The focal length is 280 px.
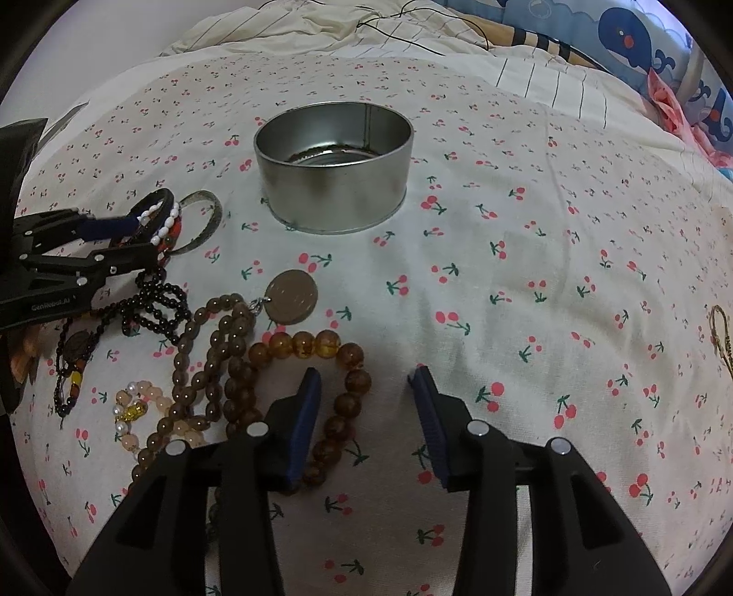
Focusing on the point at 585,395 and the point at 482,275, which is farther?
the point at 482,275

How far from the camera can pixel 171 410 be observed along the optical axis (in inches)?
4.07

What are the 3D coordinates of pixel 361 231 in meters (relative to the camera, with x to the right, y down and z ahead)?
(-0.004, -0.044, 0.159)

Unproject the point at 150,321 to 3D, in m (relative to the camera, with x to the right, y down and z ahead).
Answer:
(-0.137, 0.009, 0.138)

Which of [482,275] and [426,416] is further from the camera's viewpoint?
[482,275]

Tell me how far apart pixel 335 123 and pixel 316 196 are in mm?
90

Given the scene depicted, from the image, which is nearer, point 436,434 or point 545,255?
point 436,434

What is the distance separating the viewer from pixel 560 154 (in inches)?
8.47

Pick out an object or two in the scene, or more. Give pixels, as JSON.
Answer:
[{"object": "whale-print pillow", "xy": [631, 41]}, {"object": "round metal tin", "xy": [334, 163]}, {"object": "black bead necklace", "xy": [155, 302]}, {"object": "amber bead bracelet", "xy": [339, 390]}, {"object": "gold chain", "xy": [721, 339]}, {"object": "small pale bead bracelet", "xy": [137, 412]}]

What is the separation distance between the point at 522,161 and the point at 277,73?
449 millimetres

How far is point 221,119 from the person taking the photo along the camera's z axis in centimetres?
24.3

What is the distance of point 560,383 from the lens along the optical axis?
0.106 m

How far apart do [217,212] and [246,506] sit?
0.196m

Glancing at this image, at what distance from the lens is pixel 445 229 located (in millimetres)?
156

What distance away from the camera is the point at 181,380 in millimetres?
117

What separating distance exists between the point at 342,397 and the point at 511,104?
39.7 cm

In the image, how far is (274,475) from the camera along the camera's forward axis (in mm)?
58

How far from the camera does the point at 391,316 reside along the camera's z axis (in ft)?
0.409
